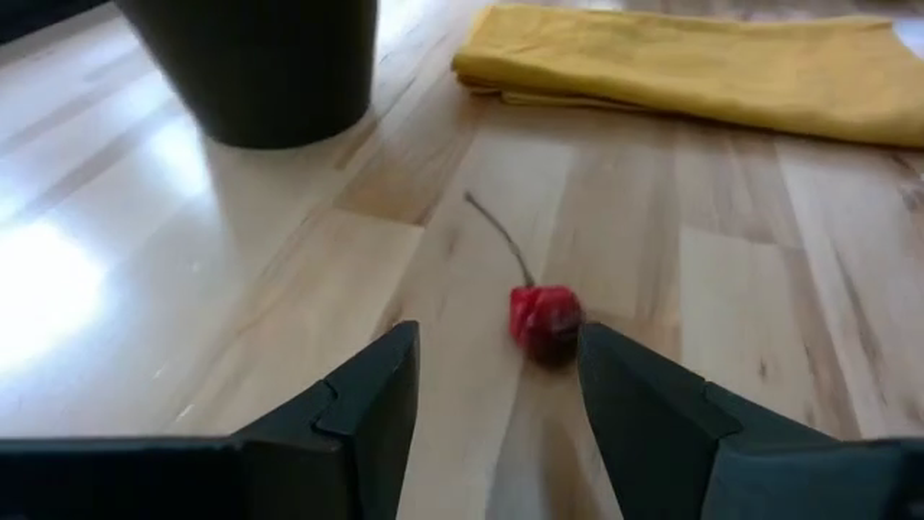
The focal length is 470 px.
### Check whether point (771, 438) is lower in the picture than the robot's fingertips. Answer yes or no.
Yes.

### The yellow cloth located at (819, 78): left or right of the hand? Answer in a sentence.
Measured against the claw, the yellow cloth lies right.

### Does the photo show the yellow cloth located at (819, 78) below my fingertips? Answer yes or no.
No.

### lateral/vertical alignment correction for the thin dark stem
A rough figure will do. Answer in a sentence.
For the TCP to aim directly at the thin dark stem, the required in-plane correction is 1 cm left and 2 cm up.

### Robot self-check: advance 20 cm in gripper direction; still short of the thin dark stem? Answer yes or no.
no

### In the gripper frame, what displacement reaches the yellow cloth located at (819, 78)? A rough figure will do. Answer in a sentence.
The fingertips will meet the yellow cloth located at (819, 78) after a gripper-frame move of 17 cm right, 6 cm up and 16 cm forward.

